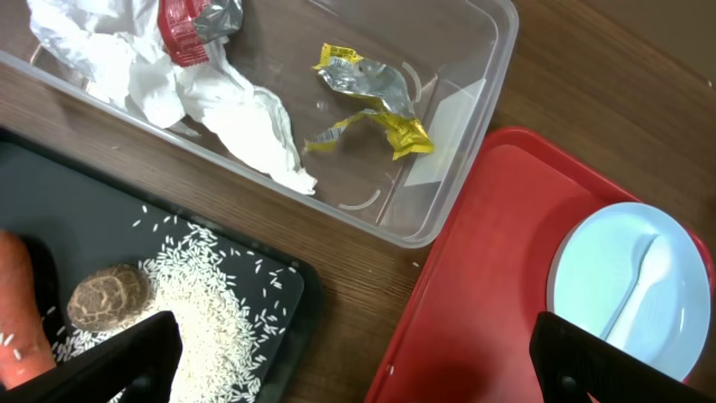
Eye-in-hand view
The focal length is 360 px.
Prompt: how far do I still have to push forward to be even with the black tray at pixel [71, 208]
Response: Roughly 16.0 cm.

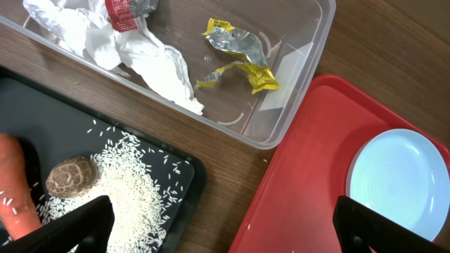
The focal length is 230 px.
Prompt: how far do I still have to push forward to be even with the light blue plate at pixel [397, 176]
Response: Roughly 21.5 cm.

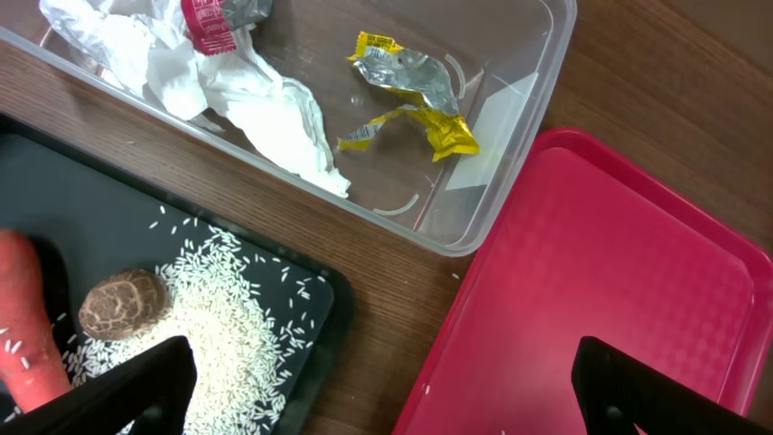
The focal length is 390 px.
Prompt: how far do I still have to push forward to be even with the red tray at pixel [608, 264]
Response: Roughly 22.2 cm.

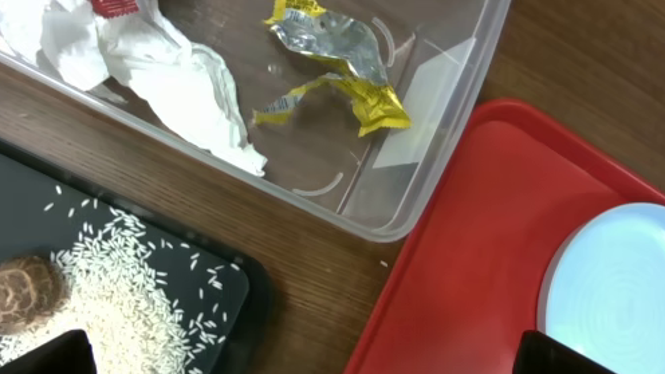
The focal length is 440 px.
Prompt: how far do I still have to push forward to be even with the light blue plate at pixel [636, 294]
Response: Roughly 21.5 cm.

